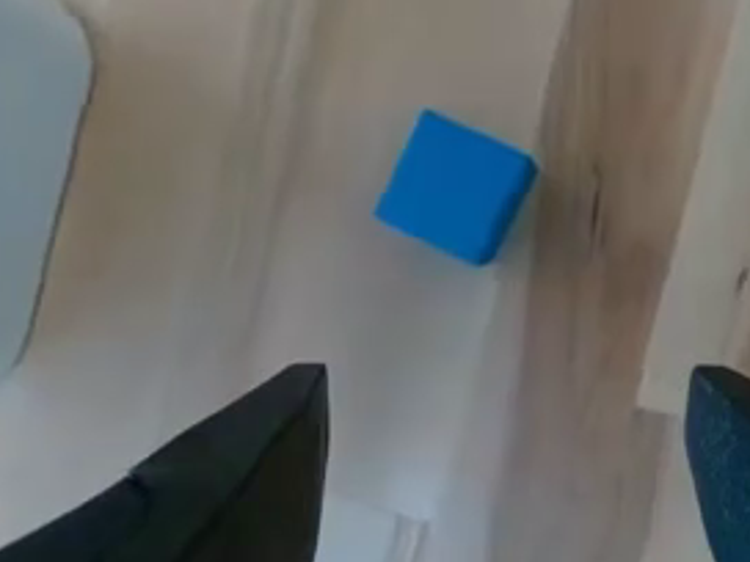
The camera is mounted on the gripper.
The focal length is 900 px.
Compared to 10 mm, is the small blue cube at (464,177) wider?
Yep
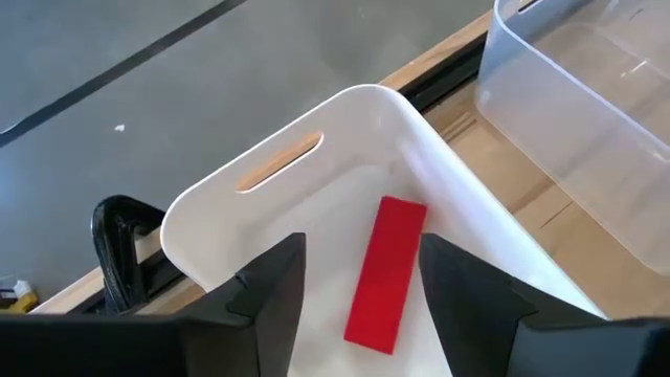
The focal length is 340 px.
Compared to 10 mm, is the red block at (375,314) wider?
Yep
